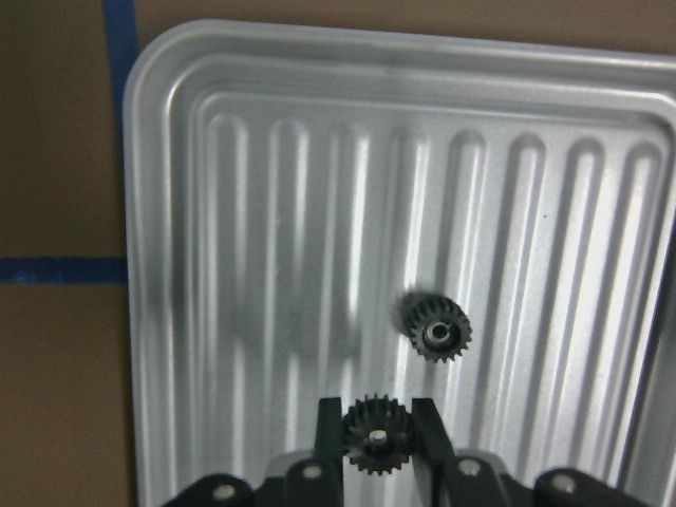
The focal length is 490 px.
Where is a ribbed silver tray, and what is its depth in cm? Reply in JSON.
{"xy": [320, 173], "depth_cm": 20.1}
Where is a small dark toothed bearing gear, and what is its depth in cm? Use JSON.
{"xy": [437, 326], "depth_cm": 20.7}
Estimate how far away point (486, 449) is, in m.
0.233
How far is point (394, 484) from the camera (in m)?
0.231
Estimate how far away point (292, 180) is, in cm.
20.1
